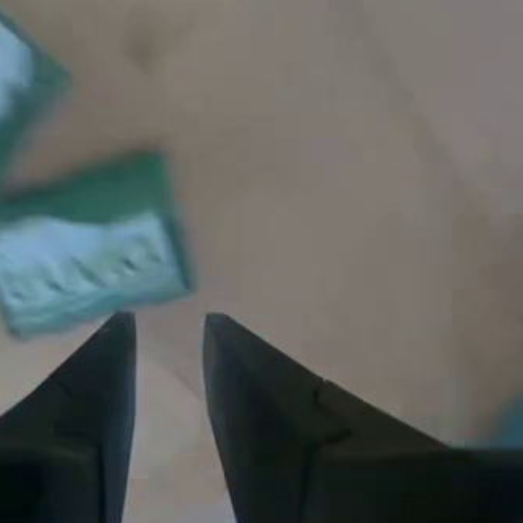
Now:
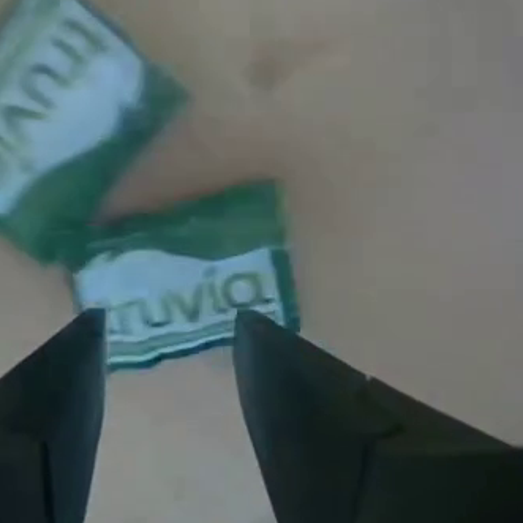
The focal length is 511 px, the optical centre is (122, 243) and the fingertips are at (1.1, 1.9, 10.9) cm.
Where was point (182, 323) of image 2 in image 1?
[81, 285]
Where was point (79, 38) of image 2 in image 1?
out of view
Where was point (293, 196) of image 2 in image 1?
[177, 169]
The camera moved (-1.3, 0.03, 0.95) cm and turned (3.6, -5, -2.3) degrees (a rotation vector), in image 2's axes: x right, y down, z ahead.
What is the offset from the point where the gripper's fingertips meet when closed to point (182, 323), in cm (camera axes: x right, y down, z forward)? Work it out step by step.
Same point in image 1: (81, 285)
Lens distortion: small
Without the rotation = (81, 285) rotated by (-3.6, 5, 2.3) degrees = (123, 317)
Disparity in x = 123 - 182 = -59 px
Pixels from centre = 123 - 122 = 1 px
Depth = (focal length · move right - pixels from centre · move ahead) / disparity = (511 · (-1.3) - 1 · 0.95) / (-59) = (-664.3 - 0.95) / (-59) = -665.25 / (-59) = 11.3 cm
Right of the camera = (x - centre x) · depth / focal length = (182 - 122) · 11.3 / 511 = 1.3 cm
Down from the camera = (y - centre y) · depth / focal length = (323 - 243) · 11.3 / 511 = 1.8 cm
From the fingertips = (right, down, depth) - fingertips = (1.3, 1.8, 11.3) - (1.1, 1.9, 10.9) = (0.2, -0.1, 0.4) cm
Would closing now pinch that exact spot? yes
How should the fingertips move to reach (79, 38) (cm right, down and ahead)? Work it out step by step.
Same point in image 1: out of view, so can't triangulate
Depth by eye ≈ 9.7 cm
Right of the camera = (x - centre x) · depth / focal length = (79 - 122) · 9.7 / 511 = -0.8 cm
Down from the camera = (y - centre y) · depth / focal length = (38 - 243) · 9.7 / 511 = -3.9 cm
From the fingertips = (right, down, depth) - fingertips = (-0.8, -3.9, 9.7) - (1.1, 1.9, 10.9) = (-1.9, -5.8, -1.2) cm
Would closing now pinch that exact spot? no
